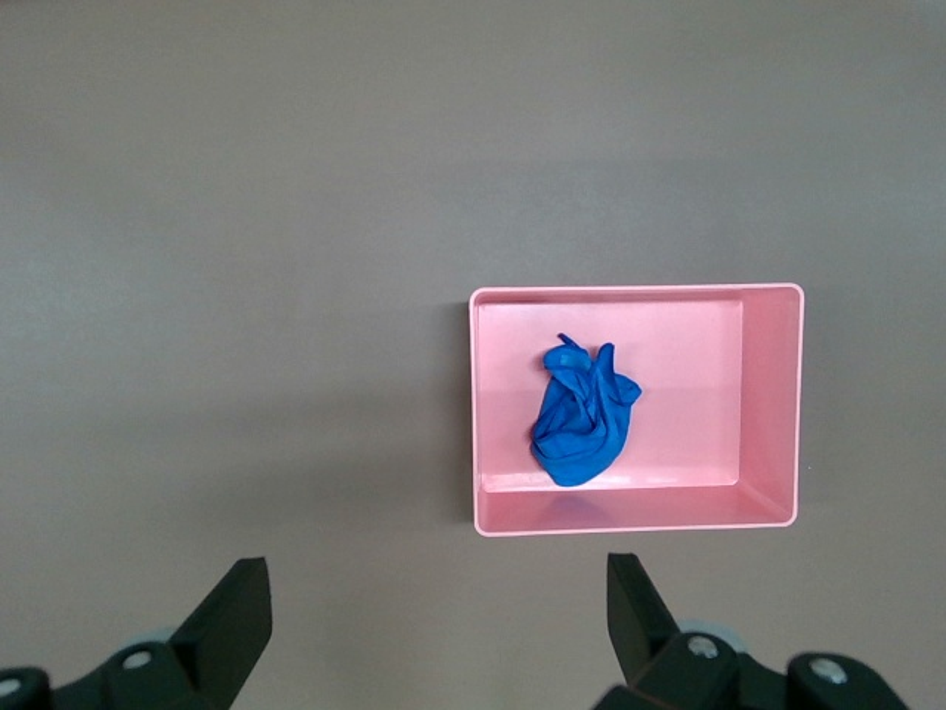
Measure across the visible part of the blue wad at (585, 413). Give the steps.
Actual span ≈ 9.9 cm
Edges: (541, 407), (630, 420)
Span in the image = √((630 − 541)² + (420 − 407)²) = 90 px
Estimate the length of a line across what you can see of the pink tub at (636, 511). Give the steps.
Actual span ≈ 33.5 cm
Edges: (473, 412), (798, 408)
Span in the image = √((798 − 473)² + (412 − 408)²) = 325 px
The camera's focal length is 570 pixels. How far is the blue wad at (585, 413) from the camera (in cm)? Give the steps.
Depth = focal length × actual span / span in the image = 570 × 9.9 / 90 = 62.7 cm
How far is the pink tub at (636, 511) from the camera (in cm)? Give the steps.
Depth = focal length × actual span / span in the image = 570 × 33.5 / 325 = 58.8 cm
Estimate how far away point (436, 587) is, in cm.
66.3
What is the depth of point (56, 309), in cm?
62.4
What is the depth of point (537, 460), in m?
0.652
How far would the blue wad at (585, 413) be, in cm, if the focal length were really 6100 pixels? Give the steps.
Depth = focal length × actual span / span in the image = 6100 × 9.9 / 90 = 671.0 cm
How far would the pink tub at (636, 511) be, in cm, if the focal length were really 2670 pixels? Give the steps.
Depth = focal length × actual span / span in the image = 2670 × 33.5 / 325 = 275.2 cm
